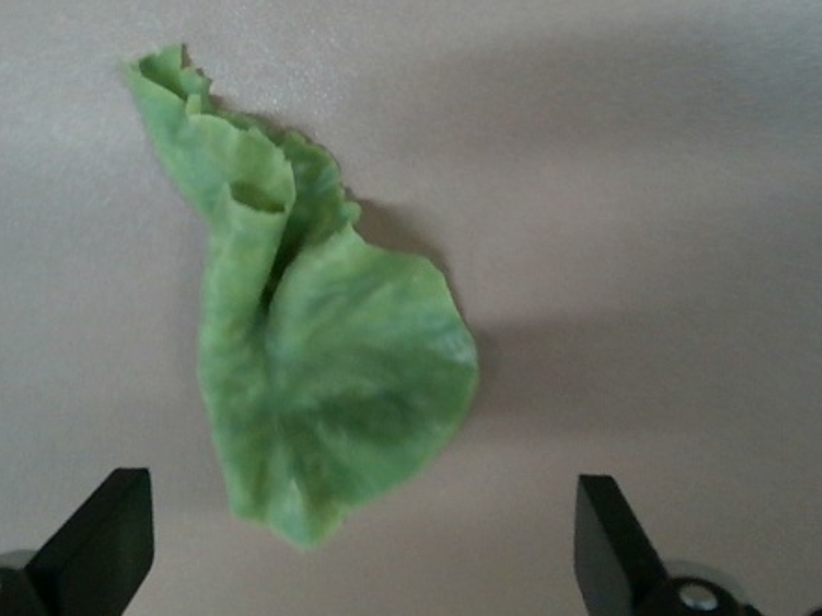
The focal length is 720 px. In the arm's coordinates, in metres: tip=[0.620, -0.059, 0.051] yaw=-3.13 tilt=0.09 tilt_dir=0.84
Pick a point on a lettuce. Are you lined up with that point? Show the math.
Lettuce: pixel (310, 342)
Going straight down, the gripper lands at: (386, 421)
Offset right in the image ~ -0.020 m
Offset up in the image ~ 0.026 m
Image right, in the arm's axes = (cos(yaw), sin(yaw)) = (cos(-3.13), sin(-3.13)) = (-1.000, -0.012)
Image up, in the arm's axes = (-sin(yaw), cos(yaw)) = (0.012, -1.000)
Move = offset right * image right + offset up * image up = -0.020 * (-1.000, -0.012) + 0.026 * (0.012, -1.000) = (0.020, -0.026) m
Target = tip + move = (0.620, -0.059) + (0.020, -0.026) = (0.640, -0.085) m
Distance to move = sqrt(0.020**2 + (-0.026)**2) = 0.033 m
Lined up (within 0.02 m)? 0.033 >= 0.02, so no
